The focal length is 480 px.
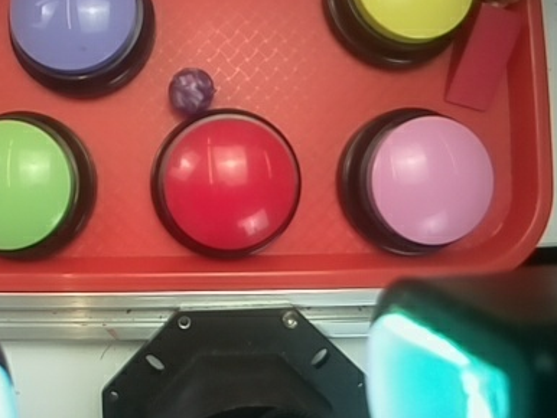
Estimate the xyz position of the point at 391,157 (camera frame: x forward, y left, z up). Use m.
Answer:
(0.272, -0.062, 0.028)

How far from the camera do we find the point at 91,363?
27.2cm

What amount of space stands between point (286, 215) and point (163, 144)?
0.08m

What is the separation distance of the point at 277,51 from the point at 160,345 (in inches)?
7.36

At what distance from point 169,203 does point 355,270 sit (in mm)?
117

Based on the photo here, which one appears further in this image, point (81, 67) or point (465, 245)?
point (465, 245)

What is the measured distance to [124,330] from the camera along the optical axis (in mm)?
274

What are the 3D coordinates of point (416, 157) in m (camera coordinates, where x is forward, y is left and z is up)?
(0.273, -0.075, 0.028)

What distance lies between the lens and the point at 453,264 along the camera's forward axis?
1.007ft

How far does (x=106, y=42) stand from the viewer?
239 millimetres

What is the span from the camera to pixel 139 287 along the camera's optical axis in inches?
10.67

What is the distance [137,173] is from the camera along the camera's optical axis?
27.5cm

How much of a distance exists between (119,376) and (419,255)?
7.52 inches

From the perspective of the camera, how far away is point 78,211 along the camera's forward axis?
0.25 metres

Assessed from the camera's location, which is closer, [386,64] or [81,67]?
[81,67]

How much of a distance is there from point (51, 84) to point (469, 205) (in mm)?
245

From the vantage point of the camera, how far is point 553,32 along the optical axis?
13.06 inches

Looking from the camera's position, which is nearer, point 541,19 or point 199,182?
point 199,182

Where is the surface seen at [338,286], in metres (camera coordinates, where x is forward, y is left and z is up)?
(0.292, -0.035, -0.046)

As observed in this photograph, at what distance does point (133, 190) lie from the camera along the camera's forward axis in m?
0.28

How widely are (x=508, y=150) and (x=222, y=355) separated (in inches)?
8.61
